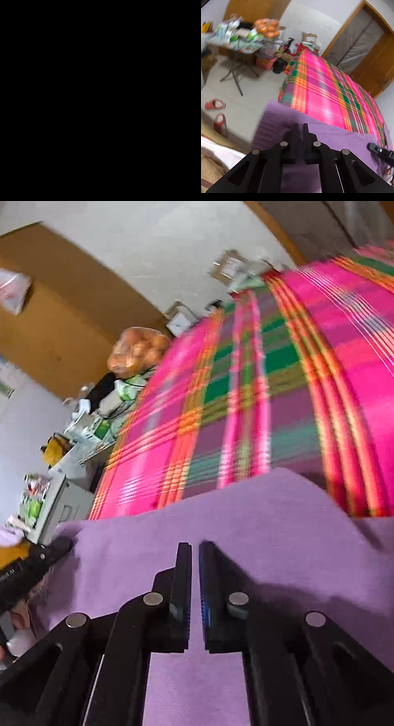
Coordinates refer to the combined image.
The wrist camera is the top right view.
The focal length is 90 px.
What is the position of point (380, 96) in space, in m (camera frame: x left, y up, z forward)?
(-1.319, 0.033, 1.019)

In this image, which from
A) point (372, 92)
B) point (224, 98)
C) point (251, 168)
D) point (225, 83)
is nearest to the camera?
point (251, 168)

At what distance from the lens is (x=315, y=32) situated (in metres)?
1.231

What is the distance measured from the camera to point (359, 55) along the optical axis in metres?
1.507

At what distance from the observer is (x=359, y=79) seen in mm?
1433

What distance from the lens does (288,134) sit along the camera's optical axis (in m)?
0.096

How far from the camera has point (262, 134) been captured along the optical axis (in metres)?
0.099

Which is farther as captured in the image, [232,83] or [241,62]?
[241,62]

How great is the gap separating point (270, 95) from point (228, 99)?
51.5cm

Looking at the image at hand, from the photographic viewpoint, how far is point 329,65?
490mm

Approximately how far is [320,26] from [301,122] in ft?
5.265

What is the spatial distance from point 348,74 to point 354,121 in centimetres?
200.8

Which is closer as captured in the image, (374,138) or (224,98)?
(374,138)

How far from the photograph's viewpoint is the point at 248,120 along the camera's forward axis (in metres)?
0.755

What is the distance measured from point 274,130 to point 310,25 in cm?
162.8

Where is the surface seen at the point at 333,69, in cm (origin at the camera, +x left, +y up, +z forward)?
(-20.0, 15.3, 47.0)

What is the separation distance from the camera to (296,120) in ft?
0.431

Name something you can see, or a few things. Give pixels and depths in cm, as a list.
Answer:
- purple garment (332,138): 13.8 cm
- cluttered folding table (243,47): 47.5 cm
